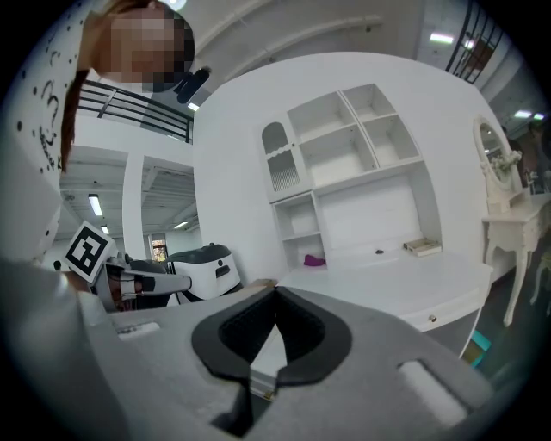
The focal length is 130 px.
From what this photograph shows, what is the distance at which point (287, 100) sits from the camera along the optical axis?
1011 millimetres

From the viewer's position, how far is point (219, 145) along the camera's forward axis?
4.809 feet

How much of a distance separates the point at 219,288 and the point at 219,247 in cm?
34.4

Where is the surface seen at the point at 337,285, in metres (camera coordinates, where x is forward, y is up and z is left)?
(0.530, -0.294, -0.275)

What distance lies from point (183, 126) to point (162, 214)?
322.9 cm

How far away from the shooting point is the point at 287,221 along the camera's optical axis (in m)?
0.974

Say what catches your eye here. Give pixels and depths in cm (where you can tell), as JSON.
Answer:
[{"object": "shelves", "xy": [353, 164], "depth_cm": 81.4}, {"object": "small knob", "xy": [432, 319]}, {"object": "mirror", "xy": [495, 164]}, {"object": "book", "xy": [421, 246]}]

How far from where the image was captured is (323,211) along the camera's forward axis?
931 millimetres

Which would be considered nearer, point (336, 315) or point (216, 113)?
point (336, 315)

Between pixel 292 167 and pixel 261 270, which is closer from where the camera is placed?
pixel 292 167

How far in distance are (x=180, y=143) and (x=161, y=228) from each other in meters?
4.880

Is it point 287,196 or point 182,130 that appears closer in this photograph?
point 287,196

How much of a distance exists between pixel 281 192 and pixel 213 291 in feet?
2.878

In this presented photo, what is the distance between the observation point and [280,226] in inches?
33.55

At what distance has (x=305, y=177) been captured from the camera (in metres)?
0.733

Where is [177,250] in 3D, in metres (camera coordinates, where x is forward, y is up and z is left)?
(5.035, -1.320, 4.539)

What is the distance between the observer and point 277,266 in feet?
3.649

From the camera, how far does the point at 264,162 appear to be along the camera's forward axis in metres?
0.858
